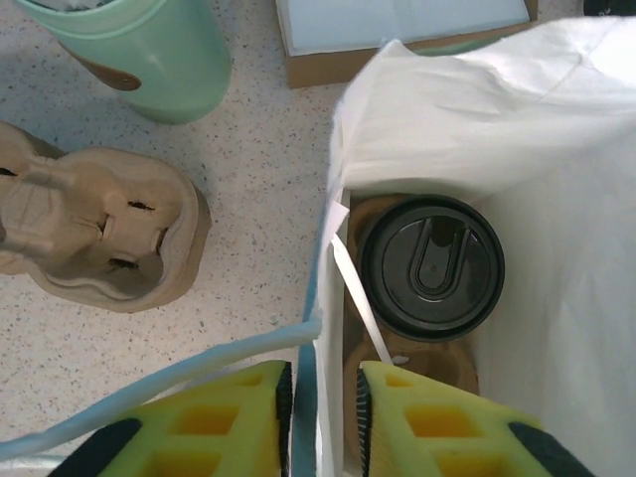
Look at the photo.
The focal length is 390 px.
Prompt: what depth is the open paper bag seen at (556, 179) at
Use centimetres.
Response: I'd estimate 19.2 centimetres.

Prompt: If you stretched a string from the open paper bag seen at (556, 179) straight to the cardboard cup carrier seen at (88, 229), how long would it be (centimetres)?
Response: 30.3 centimetres

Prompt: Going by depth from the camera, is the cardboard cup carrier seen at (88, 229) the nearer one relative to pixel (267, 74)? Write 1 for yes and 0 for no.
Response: 1

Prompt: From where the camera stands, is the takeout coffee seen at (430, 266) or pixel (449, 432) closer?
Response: Pixel (449, 432) is nearer.

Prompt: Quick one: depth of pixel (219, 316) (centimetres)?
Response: That's 34.3 centimetres.

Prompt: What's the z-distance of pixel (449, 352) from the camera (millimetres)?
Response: The depth is 301 millimetres.

